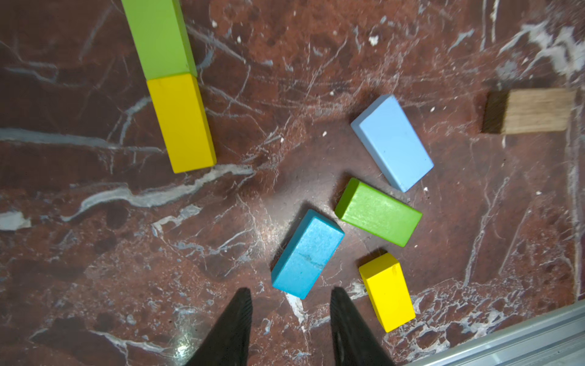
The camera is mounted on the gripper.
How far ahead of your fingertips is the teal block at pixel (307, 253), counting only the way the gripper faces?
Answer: 0.049 m
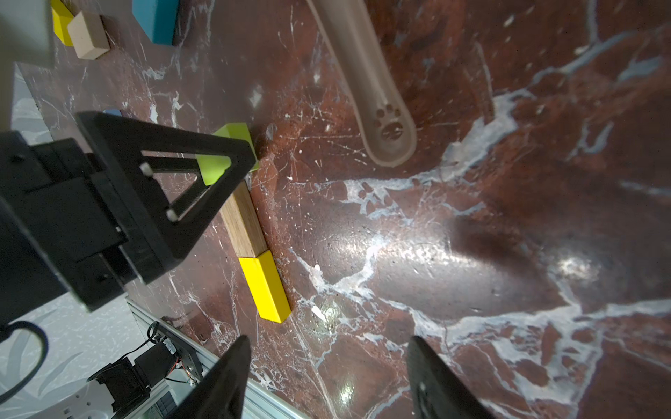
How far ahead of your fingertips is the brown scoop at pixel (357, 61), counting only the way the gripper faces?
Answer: 0.051 m
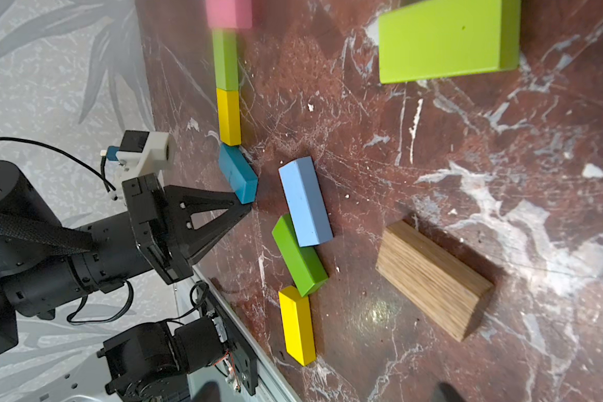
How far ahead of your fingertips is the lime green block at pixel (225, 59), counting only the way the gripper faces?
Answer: 0.275 m
